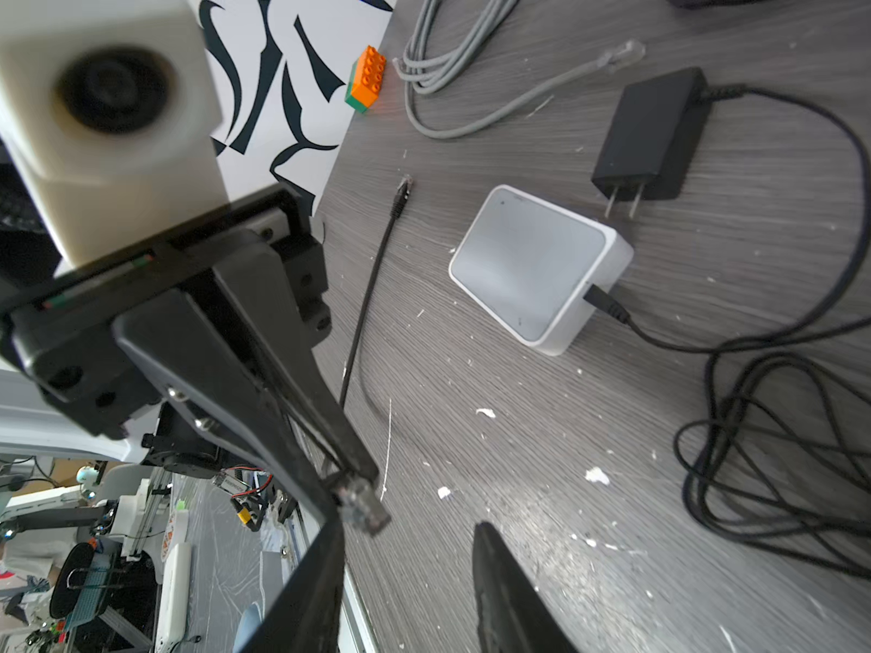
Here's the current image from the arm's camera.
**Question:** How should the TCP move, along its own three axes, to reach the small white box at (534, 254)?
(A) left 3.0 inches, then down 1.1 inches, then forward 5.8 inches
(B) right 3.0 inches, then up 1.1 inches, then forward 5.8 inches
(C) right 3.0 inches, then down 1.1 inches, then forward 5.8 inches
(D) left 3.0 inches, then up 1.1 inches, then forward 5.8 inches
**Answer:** (B)

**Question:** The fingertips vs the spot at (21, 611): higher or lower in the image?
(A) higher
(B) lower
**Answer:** (A)

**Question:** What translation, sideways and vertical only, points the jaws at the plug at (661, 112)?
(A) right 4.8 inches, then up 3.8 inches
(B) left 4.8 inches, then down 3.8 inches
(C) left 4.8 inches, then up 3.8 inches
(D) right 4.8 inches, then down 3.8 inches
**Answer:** (A)

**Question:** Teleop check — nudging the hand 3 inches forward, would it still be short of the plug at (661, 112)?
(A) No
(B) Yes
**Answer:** (B)

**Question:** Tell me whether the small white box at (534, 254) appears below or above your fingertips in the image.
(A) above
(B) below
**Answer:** (A)

